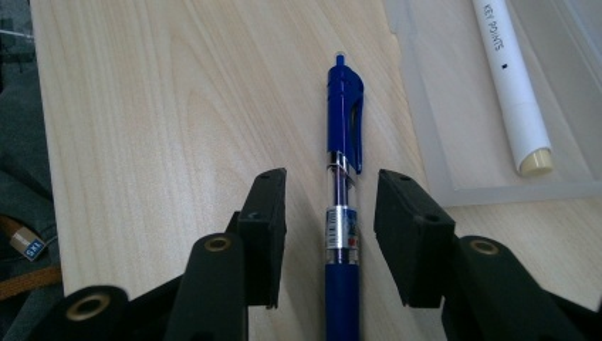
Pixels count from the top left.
| camera-to-white marker at (513, 85) distance | 13.0 cm |
| the spot at pixel (77, 49) or the blue pen at (344, 213) in front | the blue pen at (344, 213) |
| measured distance the white marker at (513, 85) to the blue pen at (344, 213) | 9.3 cm |
